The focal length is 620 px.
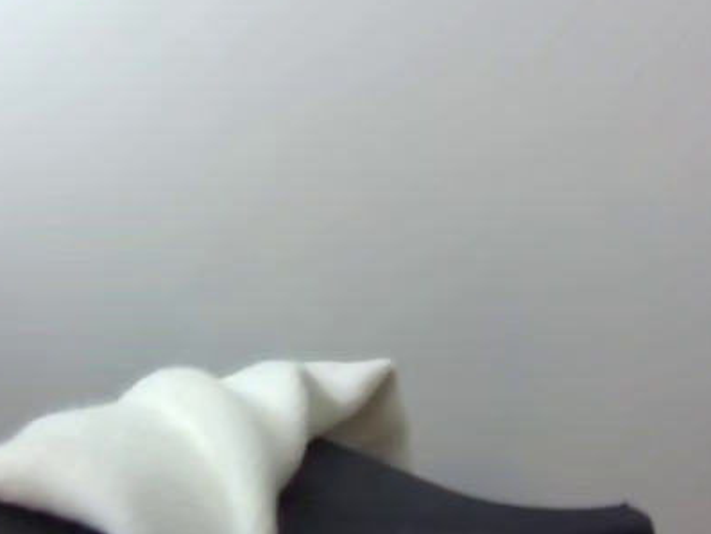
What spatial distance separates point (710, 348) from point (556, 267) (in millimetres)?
219

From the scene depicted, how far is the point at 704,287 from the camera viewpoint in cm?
62.0

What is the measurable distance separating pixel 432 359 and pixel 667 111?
38.3cm

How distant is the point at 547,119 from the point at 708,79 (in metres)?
0.209

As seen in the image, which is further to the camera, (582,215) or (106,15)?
(106,15)

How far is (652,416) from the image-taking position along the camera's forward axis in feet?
2.118

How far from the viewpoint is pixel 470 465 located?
68.6 cm

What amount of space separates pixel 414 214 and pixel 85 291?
1.414 feet

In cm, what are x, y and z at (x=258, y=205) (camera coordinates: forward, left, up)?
(69.4, 11.0, 7.1)

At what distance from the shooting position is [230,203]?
698 millimetres

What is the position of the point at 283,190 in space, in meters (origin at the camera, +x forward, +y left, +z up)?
(0.687, 0.080, 0.086)

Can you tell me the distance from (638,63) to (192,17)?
52.1 cm

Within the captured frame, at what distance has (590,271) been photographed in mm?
641

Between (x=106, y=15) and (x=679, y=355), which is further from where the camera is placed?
(x=106, y=15)

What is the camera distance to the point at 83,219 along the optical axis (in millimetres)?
733

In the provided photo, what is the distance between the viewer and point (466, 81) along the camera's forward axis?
25.21 inches

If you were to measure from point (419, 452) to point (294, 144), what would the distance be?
0.380 m

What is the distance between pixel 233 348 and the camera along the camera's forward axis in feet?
2.355

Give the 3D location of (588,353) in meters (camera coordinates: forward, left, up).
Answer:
(0.651, -0.264, -0.095)

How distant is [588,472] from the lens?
0.664 meters

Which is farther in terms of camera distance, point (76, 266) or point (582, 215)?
point (76, 266)
